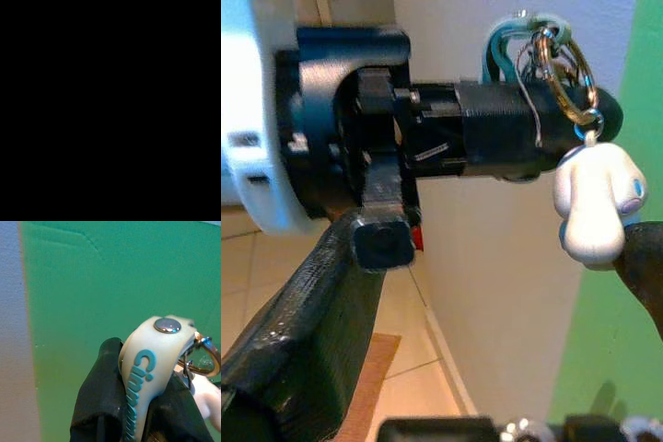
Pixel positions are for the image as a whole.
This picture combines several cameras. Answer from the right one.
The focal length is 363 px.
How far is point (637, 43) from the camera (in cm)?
20.5
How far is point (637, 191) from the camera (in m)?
0.099
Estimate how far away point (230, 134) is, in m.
0.094
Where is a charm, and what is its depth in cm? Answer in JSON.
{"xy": [598, 207], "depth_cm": 9.5}
